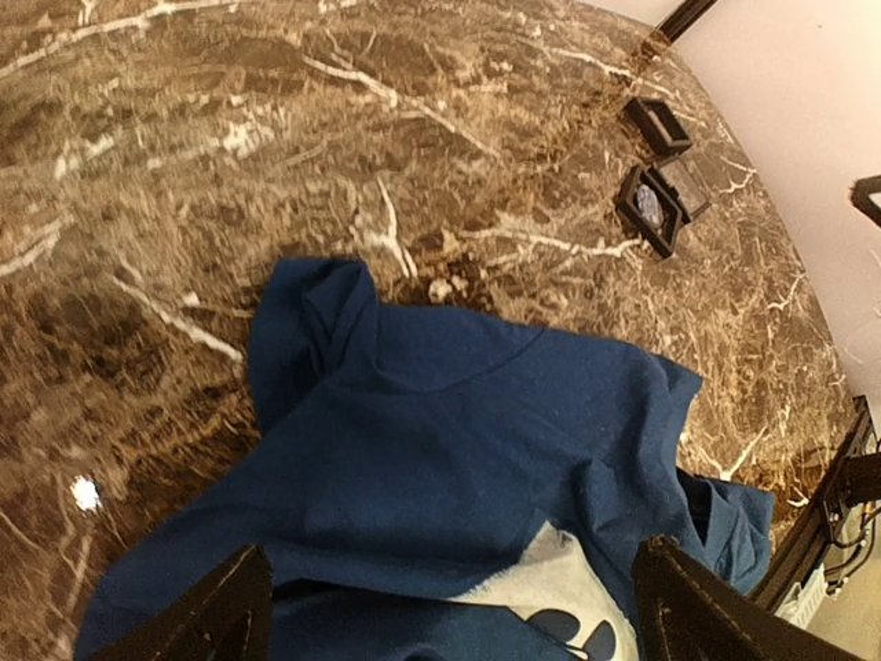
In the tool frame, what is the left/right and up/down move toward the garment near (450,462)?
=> The gripper should go 0.006m to the right and 0.059m down.
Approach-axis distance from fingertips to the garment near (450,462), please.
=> Something like 0.111m.
